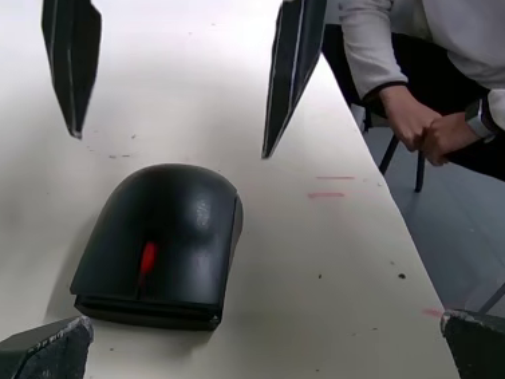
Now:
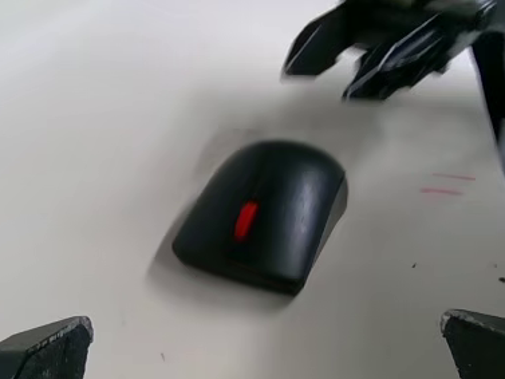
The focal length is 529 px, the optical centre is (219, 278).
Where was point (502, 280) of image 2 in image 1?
[402, 276]
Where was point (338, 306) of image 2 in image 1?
[257, 330]
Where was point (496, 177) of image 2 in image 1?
[372, 173]
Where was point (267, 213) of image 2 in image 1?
[169, 246]
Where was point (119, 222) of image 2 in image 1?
[7, 276]
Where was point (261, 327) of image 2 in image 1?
[186, 368]
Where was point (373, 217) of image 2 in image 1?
[270, 230]
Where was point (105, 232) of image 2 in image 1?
out of view
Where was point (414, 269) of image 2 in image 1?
[321, 278]
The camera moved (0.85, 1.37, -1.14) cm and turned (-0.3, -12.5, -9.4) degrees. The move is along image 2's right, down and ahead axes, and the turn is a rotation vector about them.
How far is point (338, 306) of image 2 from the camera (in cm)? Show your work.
Same point in image 1: (257, 330)
Lens distortion: small
With the camera's turn undone = (257, 330) rotated by (0.3, 12.5, 9.4) degrees = (367, 345)
Disparity in y = 345 - 306 = 39 px
Pixels from centre = 345 - 278 = 67 px
Depth = (focal length · move down - pixels from centre · move ahead) / disparity = (529 · 1.37 - 67 · (-1.14)) / 39 = (724.73 - (-76.38)) / 39 = 801.11 / 39 = 20.5 cm
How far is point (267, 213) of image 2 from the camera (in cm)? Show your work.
Same point in image 1: (169, 246)
Lens distortion: small
With the camera's turn undone = (169, 246) rotated by (0.3, 12.5, 9.4) degrees = (291, 245)
Disparity in y = 245 - 213 = 32 px
Pixels from centre = 245 - 278 = -33 px
Depth = (focal length · move down - pixels from centre · move ahead) / disparity = (529 · 1.37 - (-33) · (-1.14)) / 32 = (724.73 - 37.62) / 32 = 687.11 / 32 = 21.5 cm
